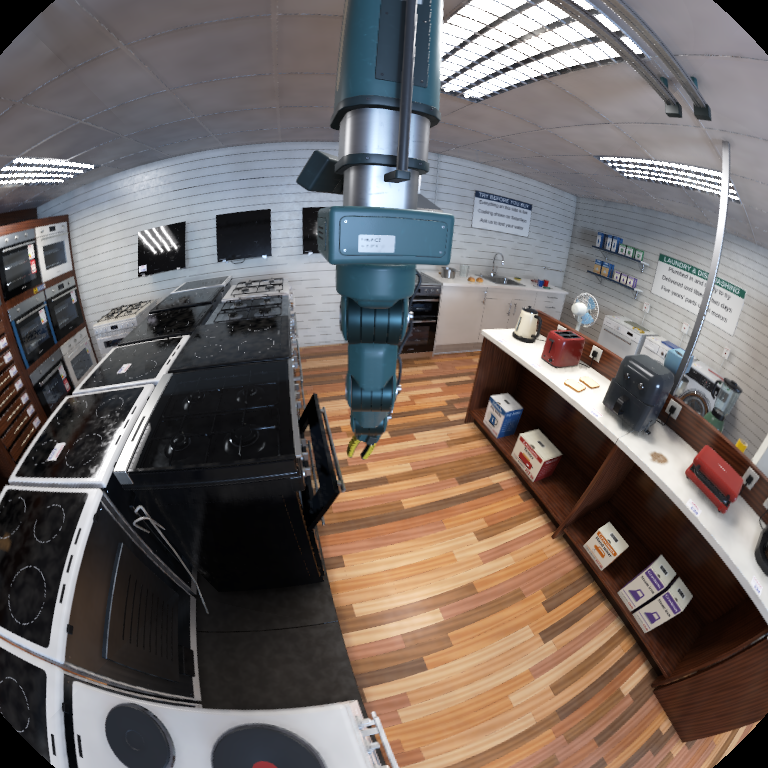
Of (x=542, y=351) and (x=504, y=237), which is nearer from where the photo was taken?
(x=542, y=351)

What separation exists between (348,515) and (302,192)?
307.0 cm

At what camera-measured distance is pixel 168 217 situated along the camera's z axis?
2.352 metres

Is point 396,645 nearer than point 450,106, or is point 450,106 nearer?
point 396,645

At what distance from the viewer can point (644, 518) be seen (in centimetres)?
127.3

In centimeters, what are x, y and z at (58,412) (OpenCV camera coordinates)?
(-149.9, 13.1, 82.0)

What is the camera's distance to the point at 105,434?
778 mm

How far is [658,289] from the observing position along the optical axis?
8.707 ft

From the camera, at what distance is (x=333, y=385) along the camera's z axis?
2.943 m

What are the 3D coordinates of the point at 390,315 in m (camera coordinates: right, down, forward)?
(0.010, -0.108, 0.473)

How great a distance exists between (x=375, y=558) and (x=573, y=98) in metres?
2.708

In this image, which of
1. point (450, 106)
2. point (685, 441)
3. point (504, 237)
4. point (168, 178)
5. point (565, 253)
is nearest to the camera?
point (685, 441)

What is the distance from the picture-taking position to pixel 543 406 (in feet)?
7.246

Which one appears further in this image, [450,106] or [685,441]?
[450,106]

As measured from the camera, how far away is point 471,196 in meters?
3.223

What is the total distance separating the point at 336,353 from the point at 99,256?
3243 mm

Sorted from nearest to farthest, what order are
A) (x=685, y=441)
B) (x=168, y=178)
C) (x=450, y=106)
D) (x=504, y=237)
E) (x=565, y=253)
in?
(x=685, y=441) < (x=450, y=106) < (x=168, y=178) < (x=504, y=237) < (x=565, y=253)

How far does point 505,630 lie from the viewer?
1.077 m

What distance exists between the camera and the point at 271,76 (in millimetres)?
942

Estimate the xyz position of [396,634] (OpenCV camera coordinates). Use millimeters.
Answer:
(59, 1178, 1094)

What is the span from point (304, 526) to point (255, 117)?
2671mm

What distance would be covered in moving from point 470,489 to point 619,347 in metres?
2.807

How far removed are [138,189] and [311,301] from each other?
2.527 m
